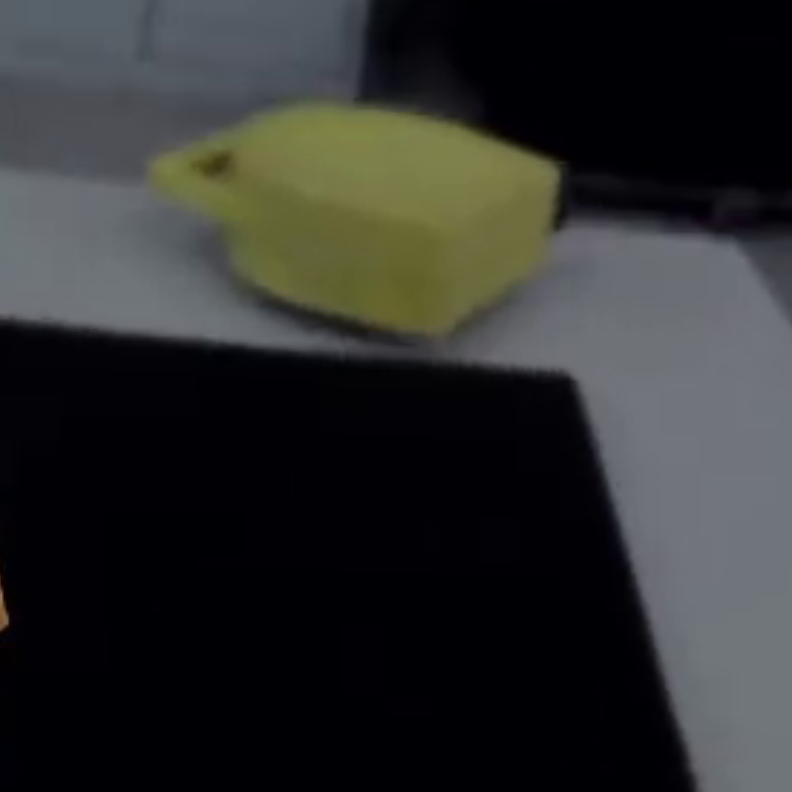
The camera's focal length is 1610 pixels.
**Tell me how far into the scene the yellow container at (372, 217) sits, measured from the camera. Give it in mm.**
928 mm

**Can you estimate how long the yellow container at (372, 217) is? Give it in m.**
0.260 m

